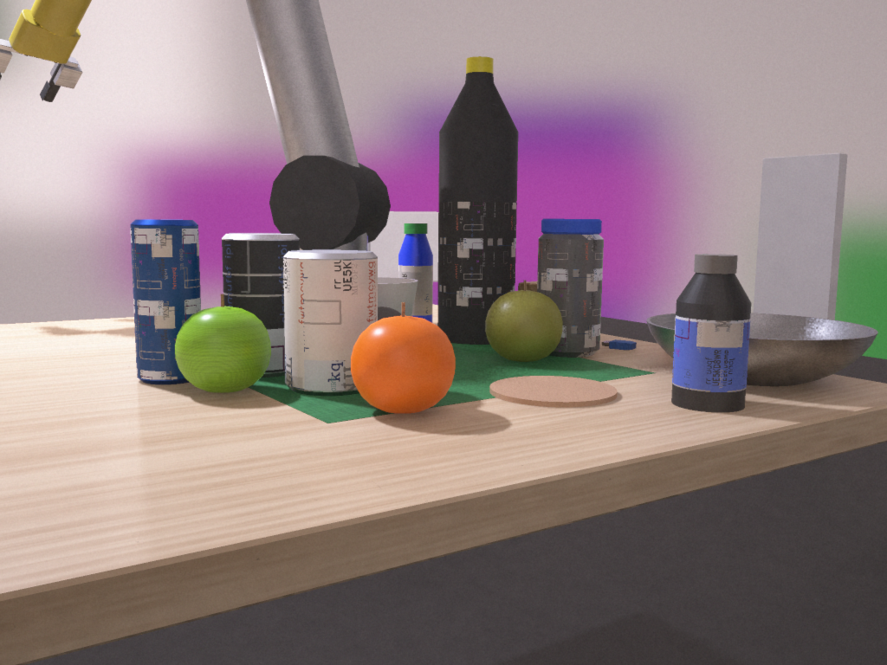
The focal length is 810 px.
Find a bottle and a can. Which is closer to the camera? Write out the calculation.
Bottle: at (475, 206), depth: about 86.7 cm
Can: at (163, 293), depth: about 64.7 cm
Depths: 64.7 < 86.7
Closer: can
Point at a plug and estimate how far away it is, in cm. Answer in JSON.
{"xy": [620, 345], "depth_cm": 86.2}
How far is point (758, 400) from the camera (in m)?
0.625
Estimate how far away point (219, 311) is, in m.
0.615
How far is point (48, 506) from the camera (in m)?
0.382
